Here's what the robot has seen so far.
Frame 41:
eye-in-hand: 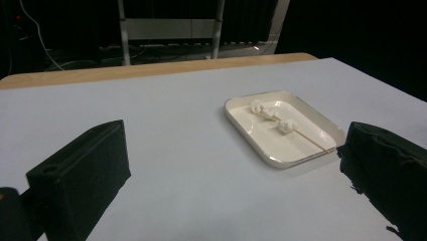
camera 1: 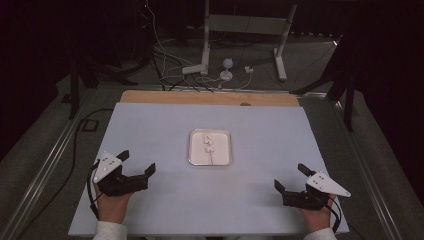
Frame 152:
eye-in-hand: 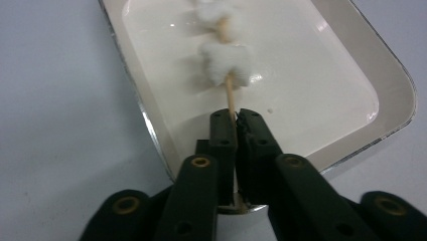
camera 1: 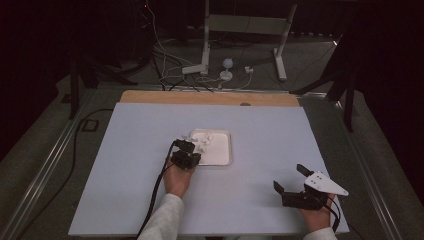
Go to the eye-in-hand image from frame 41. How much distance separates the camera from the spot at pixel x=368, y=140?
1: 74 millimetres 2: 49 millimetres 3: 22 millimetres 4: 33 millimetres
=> 1
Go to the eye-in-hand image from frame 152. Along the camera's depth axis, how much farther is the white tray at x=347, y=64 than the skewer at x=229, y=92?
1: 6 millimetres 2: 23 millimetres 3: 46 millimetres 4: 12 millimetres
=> 3
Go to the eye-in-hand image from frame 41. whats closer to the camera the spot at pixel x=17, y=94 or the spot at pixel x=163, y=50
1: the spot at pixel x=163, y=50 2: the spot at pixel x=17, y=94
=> 2
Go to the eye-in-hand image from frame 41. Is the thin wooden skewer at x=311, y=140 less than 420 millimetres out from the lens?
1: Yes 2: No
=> 1
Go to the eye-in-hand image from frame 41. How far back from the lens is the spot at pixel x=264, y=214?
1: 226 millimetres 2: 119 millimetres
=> 1
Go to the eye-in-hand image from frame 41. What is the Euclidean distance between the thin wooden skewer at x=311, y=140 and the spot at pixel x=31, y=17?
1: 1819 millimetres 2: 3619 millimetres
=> 1
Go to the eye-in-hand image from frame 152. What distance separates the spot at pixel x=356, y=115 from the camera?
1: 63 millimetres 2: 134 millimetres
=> 2
